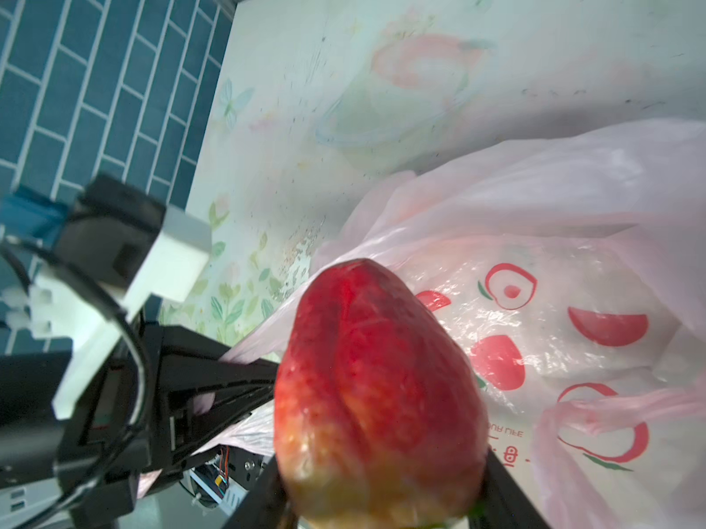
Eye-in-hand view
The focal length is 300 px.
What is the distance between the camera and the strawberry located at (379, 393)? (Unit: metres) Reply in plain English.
The strawberry located at (379, 393) lies at roughly 0.069 metres from the camera.
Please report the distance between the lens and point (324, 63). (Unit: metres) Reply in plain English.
By my estimate, point (324, 63) is 0.512 metres from the camera.
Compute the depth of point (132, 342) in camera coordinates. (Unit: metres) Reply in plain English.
By my estimate, point (132, 342) is 0.123 metres from the camera.
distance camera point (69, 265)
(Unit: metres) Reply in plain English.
The range from the camera to point (69, 265) is 0.118 metres.
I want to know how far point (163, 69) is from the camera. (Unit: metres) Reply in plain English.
The camera is separated from point (163, 69) by 0.623 metres.
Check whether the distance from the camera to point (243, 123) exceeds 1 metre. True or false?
False
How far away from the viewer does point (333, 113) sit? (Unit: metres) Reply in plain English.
Along the camera's viewing axis, point (333, 113) is 0.482 metres out.
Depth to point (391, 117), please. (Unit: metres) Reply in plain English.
The distance from the camera to point (391, 117) is 0.426 metres.
